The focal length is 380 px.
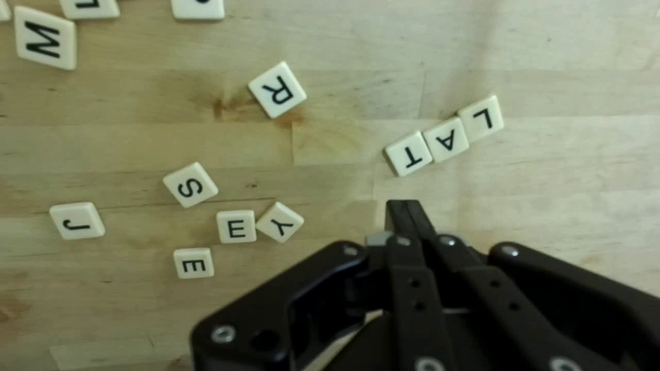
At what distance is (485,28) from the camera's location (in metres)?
0.16

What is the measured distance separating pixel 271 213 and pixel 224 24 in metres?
0.09

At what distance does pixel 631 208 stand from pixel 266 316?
24.2cm

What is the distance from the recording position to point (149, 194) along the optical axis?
184mm

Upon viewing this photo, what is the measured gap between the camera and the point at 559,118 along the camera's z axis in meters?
0.19

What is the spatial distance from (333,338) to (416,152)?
0.10 m

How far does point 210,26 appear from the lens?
15.0 centimetres

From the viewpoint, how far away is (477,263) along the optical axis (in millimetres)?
112

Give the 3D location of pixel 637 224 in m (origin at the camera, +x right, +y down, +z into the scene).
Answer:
(0.191, 0.023, 0.237)

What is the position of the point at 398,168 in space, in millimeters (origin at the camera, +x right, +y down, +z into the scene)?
(33, -10, 191)

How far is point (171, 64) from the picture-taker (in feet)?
0.51

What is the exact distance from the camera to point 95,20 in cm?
14.3

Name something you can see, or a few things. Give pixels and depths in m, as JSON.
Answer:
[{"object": "tile", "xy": [446, 139], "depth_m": 0.186}, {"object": "letter tiles", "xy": [280, 221], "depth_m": 0.198}]

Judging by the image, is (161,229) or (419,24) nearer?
(419,24)

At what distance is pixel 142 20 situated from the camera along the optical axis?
0.477ft

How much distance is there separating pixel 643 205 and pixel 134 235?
0.960ft

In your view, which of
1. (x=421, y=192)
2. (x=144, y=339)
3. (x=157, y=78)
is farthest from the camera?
(x=144, y=339)

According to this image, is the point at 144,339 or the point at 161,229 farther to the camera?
the point at 144,339
